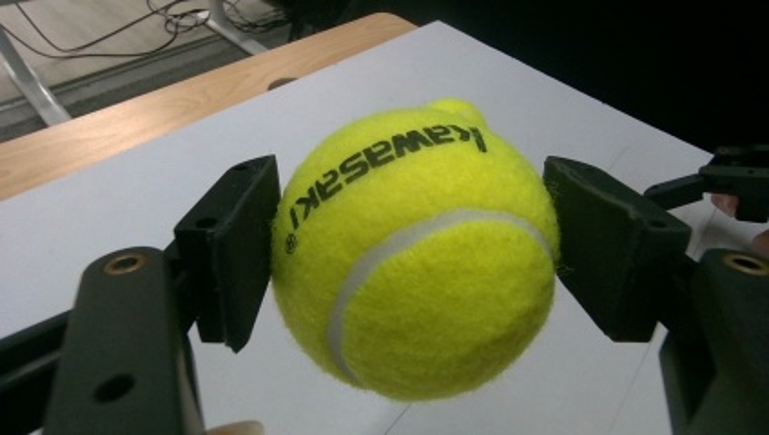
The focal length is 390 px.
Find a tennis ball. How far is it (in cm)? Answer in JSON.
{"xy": [414, 231], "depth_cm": 6.0}
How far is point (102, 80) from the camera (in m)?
1.529
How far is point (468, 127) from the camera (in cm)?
7.2
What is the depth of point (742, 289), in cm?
6.3
